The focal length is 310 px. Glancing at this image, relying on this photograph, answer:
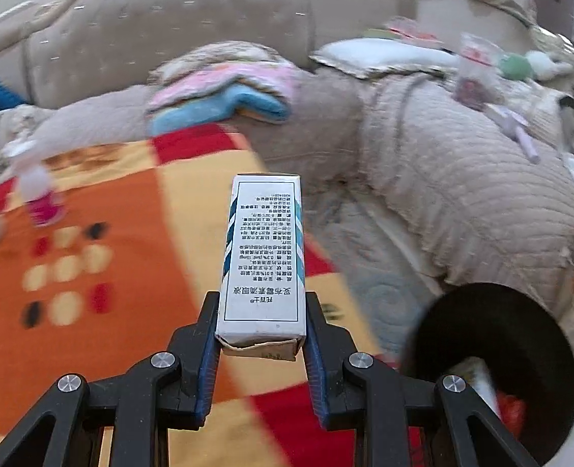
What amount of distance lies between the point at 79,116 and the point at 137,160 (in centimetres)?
83.5

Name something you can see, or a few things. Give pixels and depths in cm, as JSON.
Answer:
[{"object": "quilted beige cover", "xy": [468, 200], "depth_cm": 70.8}, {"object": "patterned blanket", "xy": [87, 292], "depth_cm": 24.2}, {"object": "bin", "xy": [504, 343], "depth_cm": 28.3}]

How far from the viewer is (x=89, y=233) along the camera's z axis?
30.2 centimetres

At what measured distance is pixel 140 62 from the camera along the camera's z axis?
1.192 metres

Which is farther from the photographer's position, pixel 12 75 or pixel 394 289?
pixel 12 75

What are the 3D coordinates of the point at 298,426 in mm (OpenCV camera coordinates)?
(10, 118, 166)

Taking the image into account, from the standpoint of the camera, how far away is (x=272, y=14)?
127.0 cm

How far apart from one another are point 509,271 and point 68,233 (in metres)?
0.825

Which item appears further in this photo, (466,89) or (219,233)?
(466,89)

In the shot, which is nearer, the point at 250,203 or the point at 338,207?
the point at 250,203

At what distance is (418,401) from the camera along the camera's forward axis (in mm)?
68

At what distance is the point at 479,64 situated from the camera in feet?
2.731

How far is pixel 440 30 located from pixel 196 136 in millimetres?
1641

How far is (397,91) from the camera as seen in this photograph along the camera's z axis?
3.303ft

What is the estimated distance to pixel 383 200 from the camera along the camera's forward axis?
3.666 feet

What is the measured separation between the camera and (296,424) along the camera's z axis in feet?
0.549

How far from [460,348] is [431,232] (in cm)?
63.5

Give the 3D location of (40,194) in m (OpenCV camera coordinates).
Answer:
(-0.298, -0.047, 0.293)
